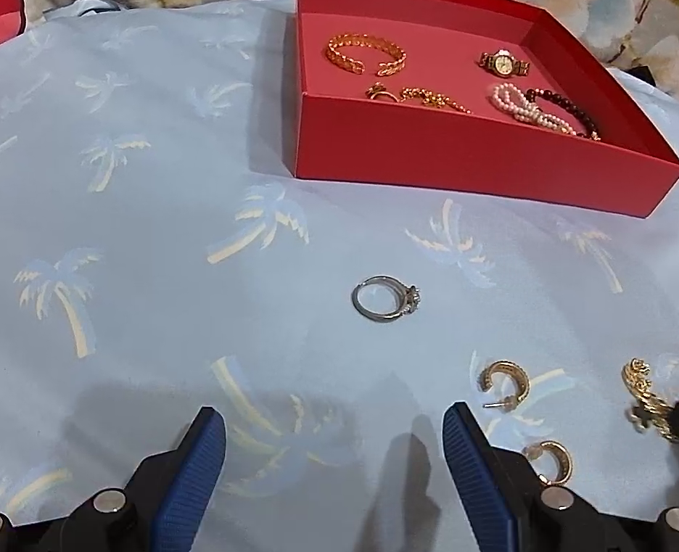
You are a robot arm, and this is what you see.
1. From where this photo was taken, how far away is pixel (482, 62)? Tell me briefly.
The estimated depth of pixel (482, 62) from the camera is 0.334 m.
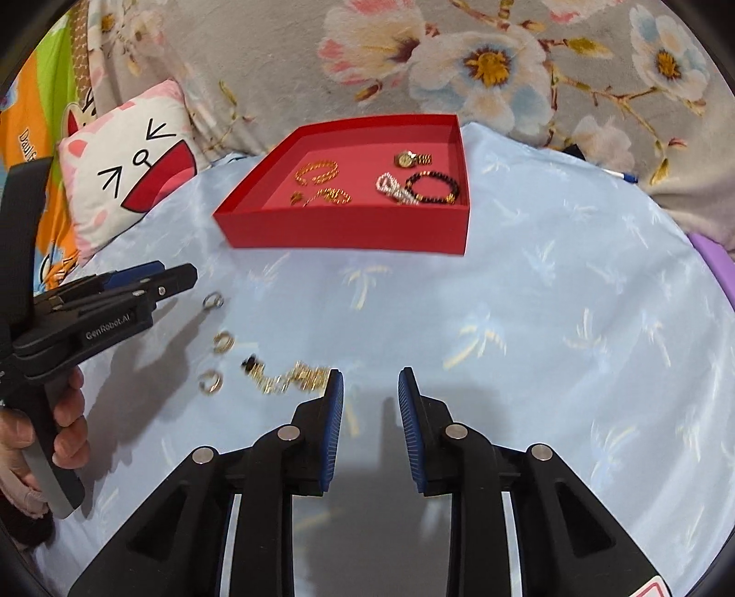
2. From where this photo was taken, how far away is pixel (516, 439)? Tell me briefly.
The estimated depth of pixel (516, 439) from the camera is 0.126 m.
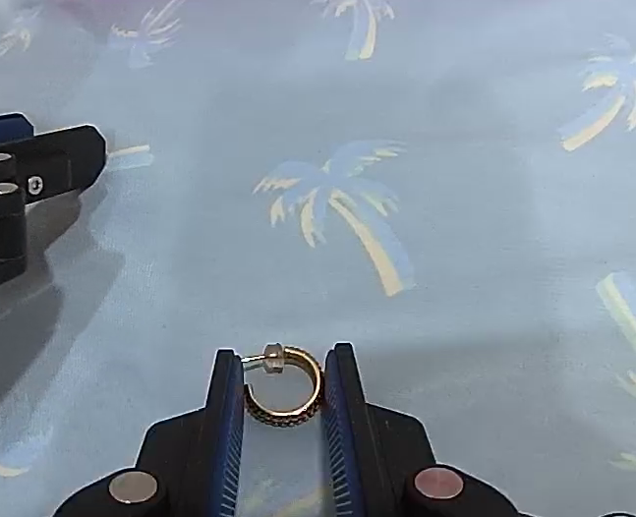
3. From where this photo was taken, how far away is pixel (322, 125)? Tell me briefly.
The estimated depth of pixel (322, 125) from the camera is 0.179 m.
